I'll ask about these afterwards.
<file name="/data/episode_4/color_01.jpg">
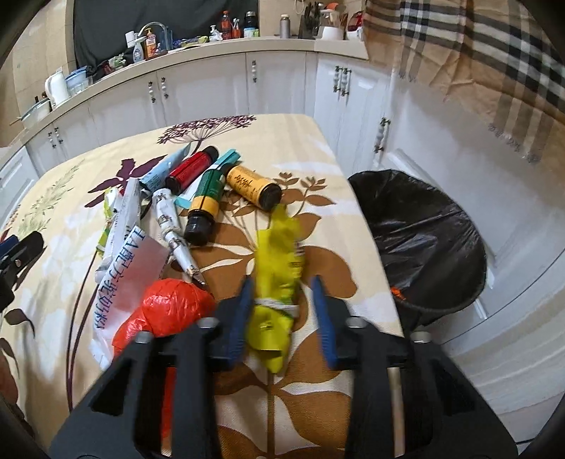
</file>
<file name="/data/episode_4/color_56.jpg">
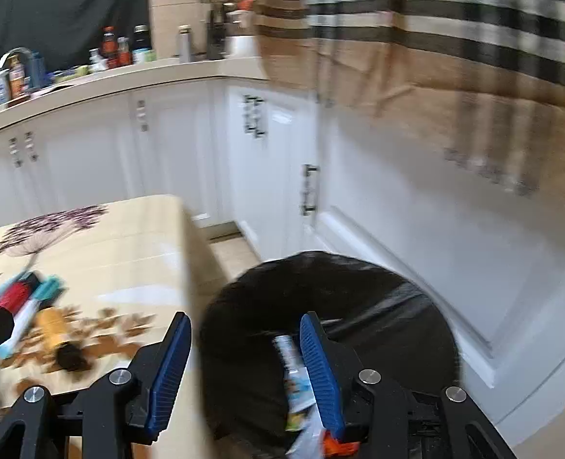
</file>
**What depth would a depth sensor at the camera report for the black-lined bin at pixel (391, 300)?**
0.346 m

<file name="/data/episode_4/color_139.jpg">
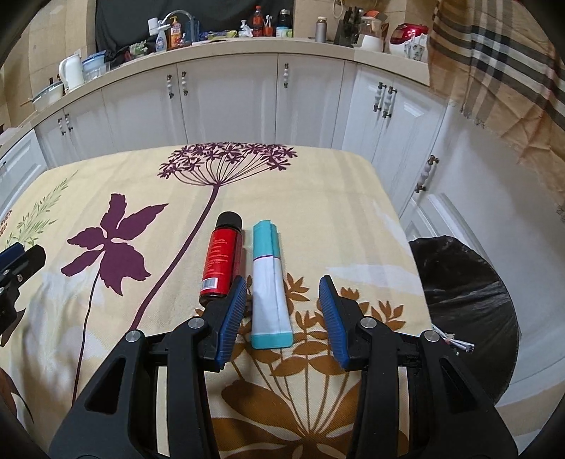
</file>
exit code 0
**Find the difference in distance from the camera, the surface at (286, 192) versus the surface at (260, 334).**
0.091 m

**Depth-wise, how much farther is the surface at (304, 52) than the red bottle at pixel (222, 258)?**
0.550 m

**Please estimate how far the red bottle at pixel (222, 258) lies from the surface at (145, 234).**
0.094 m

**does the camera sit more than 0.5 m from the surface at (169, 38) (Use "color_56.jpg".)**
yes

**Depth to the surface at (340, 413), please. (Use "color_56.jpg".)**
0.066 m

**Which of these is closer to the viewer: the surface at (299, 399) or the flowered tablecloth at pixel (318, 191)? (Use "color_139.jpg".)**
the surface at (299, 399)

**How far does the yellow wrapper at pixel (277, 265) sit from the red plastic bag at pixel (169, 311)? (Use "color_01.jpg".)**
0.063 m

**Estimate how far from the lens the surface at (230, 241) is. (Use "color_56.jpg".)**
1.310 m

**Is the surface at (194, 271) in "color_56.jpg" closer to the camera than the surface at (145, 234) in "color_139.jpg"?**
no

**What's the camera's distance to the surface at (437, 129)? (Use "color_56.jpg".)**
0.271 m

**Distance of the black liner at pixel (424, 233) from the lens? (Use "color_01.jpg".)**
0.343 m

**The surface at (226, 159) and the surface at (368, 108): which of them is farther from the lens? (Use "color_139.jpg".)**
the surface at (368, 108)

